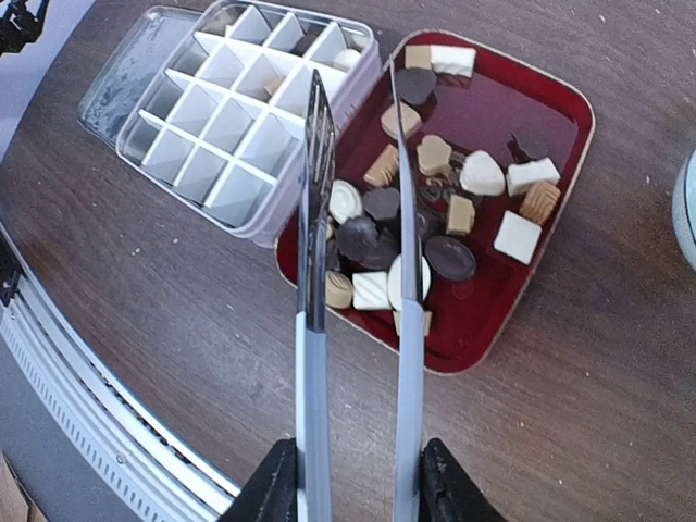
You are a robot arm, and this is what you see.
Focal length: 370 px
**Question:** Which has the larger depth value, pixel <650, 184> or pixel <110, 495>? Tell me briefly.
**Answer:** Probably pixel <110, 495>.

**Question:** I'm trying to figure out if pixel <530, 112> or pixel <619, 360> is closer to the camera. Which? Answer in a sentence.
**Answer:** Pretty sure it's pixel <619, 360>.

**Question:** Pixel <357, 409> is how far from the camera in inches? Tell me briefly.
**Answer:** Roughly 10.0 inches from the viewpoint.

**Question:** between pixel <241, 377> and pixel <509, 385> which is further from camera
Answer in a sentence.
**Answer:** I think pixel <241, 377>.

